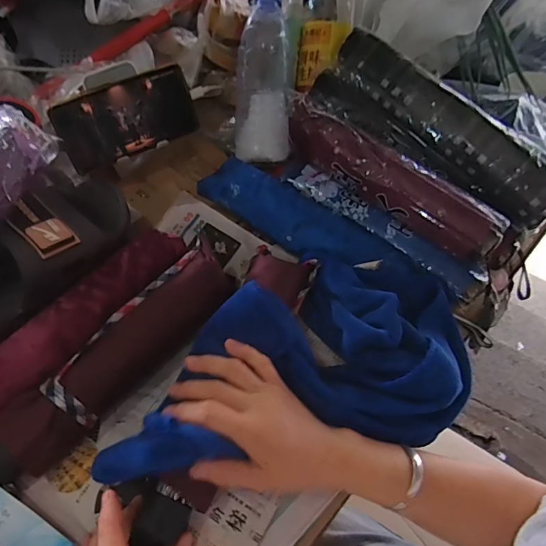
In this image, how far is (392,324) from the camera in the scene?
379mm

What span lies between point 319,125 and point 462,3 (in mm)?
219

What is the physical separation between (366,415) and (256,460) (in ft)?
0.373

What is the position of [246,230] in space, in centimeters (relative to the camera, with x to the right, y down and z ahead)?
(-3.3, -4.6, 48.8)

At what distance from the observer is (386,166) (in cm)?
45.3

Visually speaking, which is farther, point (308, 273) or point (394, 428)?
point (308, 273)

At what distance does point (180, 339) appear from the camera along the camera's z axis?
0.398 metres

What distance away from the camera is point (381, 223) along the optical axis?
467mm

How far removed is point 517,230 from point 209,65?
430mm

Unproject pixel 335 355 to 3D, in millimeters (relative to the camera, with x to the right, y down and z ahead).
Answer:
(64, 88, 417)

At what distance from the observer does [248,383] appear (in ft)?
1.096

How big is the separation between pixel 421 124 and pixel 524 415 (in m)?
1.090

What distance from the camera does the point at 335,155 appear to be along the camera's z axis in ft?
1.554

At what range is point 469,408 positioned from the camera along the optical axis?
4.025 feet

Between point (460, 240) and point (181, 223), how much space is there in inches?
11.91

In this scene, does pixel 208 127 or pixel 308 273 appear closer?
pixel 308 273

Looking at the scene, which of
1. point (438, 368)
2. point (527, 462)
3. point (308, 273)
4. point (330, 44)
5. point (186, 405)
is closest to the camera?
point (186, 405)

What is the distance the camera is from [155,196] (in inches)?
20.46

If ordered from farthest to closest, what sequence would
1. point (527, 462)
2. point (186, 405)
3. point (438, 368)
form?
point (527, 462), point (438, 368), point (186, 405)

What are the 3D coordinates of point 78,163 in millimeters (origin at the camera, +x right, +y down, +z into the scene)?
(-226, -121, 477)

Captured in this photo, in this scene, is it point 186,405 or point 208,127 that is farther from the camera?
point 208,127

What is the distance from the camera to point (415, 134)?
0.497 metres

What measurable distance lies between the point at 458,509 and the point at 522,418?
1.085 metres
